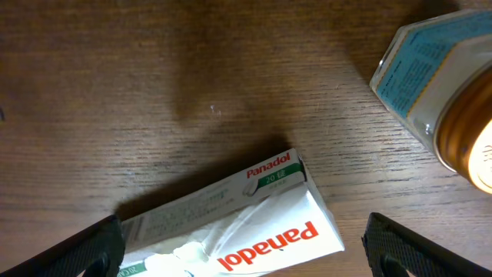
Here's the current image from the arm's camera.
- Which way should the end effector shift to line up with the container near x=431, y=81, left or right?
= right
- Up or down, going by the wrist camera, to point the end effector at the container near x=431, y=81?
= up
